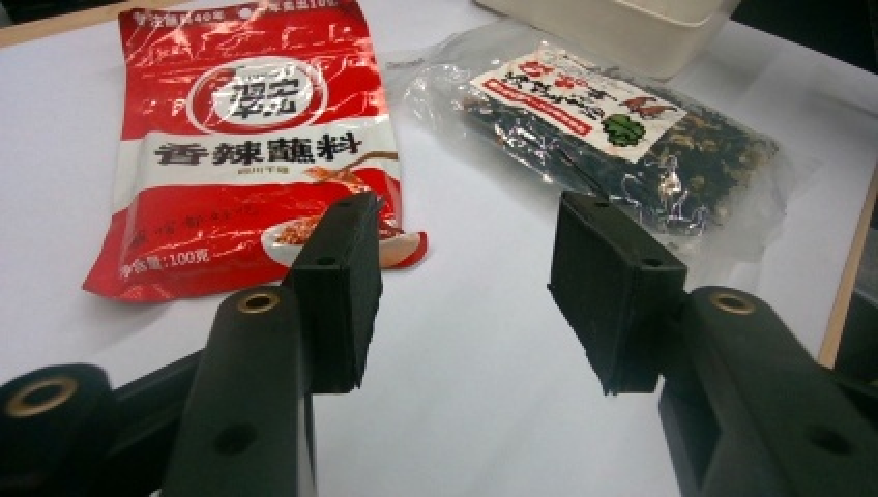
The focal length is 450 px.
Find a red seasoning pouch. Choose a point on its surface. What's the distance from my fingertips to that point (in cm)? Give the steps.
Where the fingertips would meet: at (458, 229), depth ≈ 10.8 cm
Red seasoning pouch: at (257, 131), depth ≈ 27.2 cm
Forward = object depth − fingertip depth = 27.2 − 10.8 = 16.4 cm
Right of the fingertips ≈ -11.5 cm
Down from the fingertips ≈ -6.7 cm
Distance = √(forward² + right² + down²) = √(16.4² + (-11.5)² + (-6.7)²) = 21.1 cm
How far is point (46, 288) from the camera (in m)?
0.195
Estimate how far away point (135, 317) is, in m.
0.191
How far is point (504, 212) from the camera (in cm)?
25.9
